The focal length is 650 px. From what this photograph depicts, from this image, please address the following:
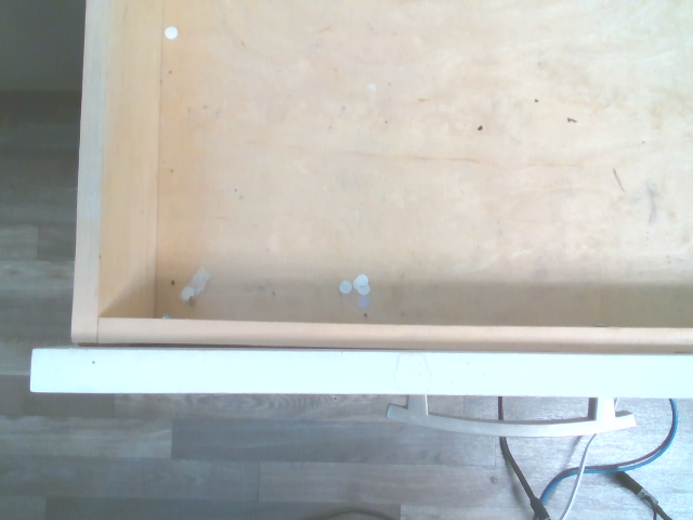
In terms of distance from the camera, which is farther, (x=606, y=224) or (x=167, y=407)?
(x=167, y=407)

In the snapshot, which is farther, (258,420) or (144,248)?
(258,420)

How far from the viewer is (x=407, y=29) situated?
42.0cm

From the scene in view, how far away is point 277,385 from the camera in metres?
0.299

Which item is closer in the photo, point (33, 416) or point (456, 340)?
point (456, 340)

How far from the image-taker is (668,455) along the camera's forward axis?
110.0 centimetres

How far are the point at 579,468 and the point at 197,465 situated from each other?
2.086 ft

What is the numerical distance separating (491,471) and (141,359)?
0.922m

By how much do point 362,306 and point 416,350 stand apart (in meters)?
0.106

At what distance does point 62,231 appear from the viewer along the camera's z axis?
3.732 feet

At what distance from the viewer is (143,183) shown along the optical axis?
15.20 inches

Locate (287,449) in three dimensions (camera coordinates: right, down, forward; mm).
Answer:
(-102, 326, 1106)

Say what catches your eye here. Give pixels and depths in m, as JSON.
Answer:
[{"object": "grey plank floor", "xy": [217, 477], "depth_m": 1.105}, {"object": "slim silver handle", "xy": [509, 428], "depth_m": 0.360}]

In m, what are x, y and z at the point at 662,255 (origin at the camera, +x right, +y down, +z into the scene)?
(0.195, 0.000, 0.411)

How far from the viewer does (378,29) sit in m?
0.420

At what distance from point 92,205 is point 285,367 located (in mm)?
123

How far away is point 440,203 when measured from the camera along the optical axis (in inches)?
16.29

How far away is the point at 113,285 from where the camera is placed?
1.099ft
